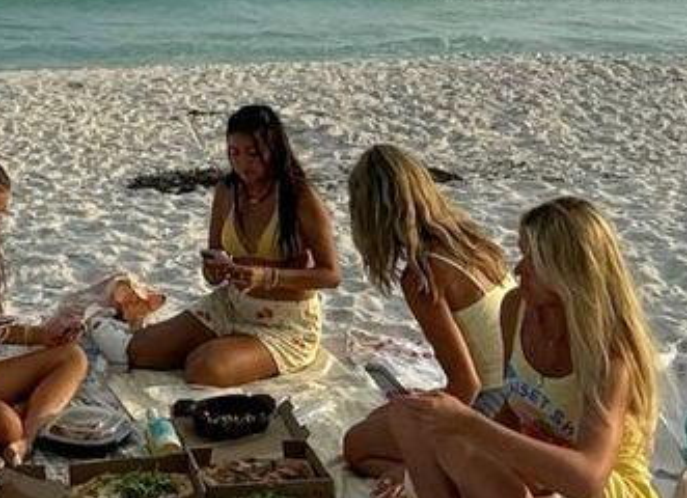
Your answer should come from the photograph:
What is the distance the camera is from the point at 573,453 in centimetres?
364

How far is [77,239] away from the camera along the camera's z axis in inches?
317

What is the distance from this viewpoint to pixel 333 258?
587cm

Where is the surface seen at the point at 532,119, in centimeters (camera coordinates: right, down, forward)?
(164, -113, 1229)

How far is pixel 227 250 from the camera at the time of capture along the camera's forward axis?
240 inches

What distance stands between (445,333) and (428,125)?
733cm

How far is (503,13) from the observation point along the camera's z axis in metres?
23.0

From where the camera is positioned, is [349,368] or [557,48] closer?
[349,368]

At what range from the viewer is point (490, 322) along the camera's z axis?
17.1 feet

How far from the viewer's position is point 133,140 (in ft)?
37.0

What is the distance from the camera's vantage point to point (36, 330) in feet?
18.2

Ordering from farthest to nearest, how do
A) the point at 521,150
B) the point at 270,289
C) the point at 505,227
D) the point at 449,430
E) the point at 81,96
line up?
the point at 81,96 → the point at 521,150 → the point at 505,227 → the point at 270,289 → the point at 449,430

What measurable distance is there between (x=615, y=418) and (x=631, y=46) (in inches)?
634

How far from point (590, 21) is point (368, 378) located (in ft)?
55.5

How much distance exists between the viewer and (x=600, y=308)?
12.3 ft

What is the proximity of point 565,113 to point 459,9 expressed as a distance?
37.0 ft

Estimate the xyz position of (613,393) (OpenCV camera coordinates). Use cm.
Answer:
(71, 38, 375)

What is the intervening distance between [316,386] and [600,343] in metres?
2.36

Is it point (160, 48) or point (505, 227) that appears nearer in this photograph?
point (505, 227)

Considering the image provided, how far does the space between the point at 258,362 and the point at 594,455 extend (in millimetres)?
2456

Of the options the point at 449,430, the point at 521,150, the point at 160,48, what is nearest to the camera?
the point at 449,430

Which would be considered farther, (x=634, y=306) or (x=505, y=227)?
(x=505, y=227)

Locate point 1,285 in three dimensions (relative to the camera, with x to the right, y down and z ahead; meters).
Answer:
(-1.36, 0.14, 5.44)
